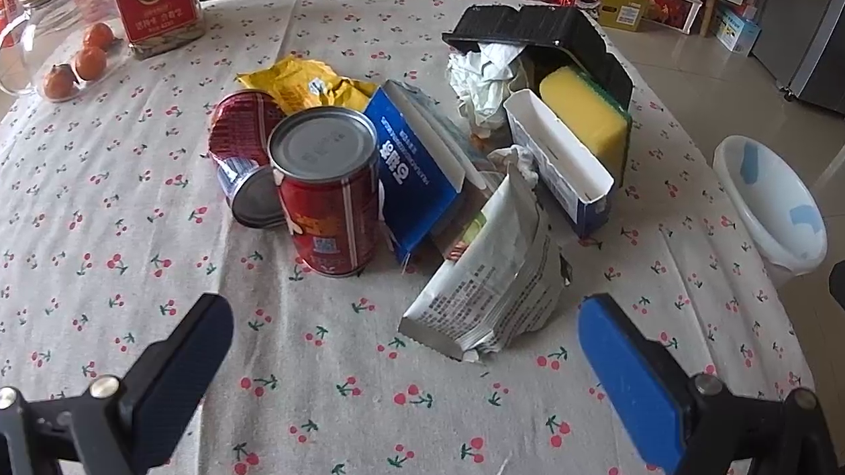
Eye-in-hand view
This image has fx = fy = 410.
Q1. Tell me how far it is between the red can near (x=322, y=151) and the yellow wrapper near (x=300, y=85). I need it in cm.
A1. 16.3 centimeters.

Q2. What's the actual width across the red can near (x=322, y=151)? I need it in cm.
A2. 4.7 centimeters.

Q3. I'm trying to figure out if the yellow sponge or the yellow wrapper is closer to the camera. Which?
A3. The yellow sponge.

Q4. distance camera the red can near (x=322, y=151)
I need it in cm.
A4. 18.5 centimeters.

